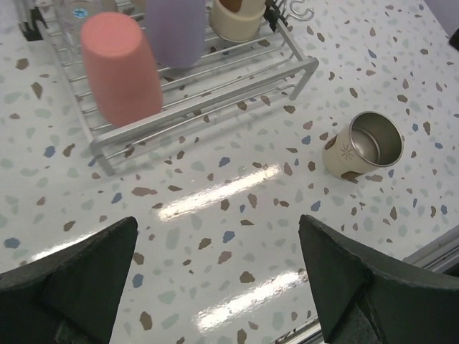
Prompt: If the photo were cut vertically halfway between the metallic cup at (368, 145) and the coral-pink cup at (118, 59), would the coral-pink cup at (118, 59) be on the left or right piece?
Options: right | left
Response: left

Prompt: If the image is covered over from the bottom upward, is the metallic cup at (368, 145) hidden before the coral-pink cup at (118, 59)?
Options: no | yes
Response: yes

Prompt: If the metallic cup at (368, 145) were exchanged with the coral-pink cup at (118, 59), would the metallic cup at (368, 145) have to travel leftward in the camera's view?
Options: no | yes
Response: yes

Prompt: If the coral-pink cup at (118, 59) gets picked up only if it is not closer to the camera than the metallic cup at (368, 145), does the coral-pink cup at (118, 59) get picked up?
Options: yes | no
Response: no

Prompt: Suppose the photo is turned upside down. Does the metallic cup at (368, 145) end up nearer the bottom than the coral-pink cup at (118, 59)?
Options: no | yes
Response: no

